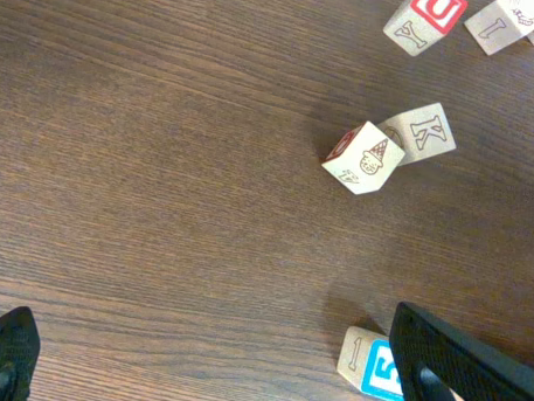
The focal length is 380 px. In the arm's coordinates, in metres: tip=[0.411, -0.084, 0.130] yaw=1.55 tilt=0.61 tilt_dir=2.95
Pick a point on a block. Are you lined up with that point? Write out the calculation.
Block: pixel (362, 160)
Spot straight below the gripper: (187, 278)
Error right in the image ≈ 0.099 m
Error up in the image ≈ 0.070 m
Image right, in the arm's axes = (cos(yaw), sin(yaw)) = (cos(1.55), sin(1.55)) = (0.021, 1.000)
Image up, in the arm's axes = (-sin(yaw), cos(yaw)) = (-1.000, 0.021)
Move = error right · image right + error up · image up = 0.099 · (0.021, 1.000) + 0.070 · (-1.000, 0.021) = (-0.068, 0.100) m
Target = tip + move = (0.411, -0.084) + (-0.068, 0.100) = (0.343, 0.016) m
Distance to move = √((-0.068)² + 0.100²) = 0.121 m
Lined up (within 0.02 m)? 0.121 ≥ 0.02, so no
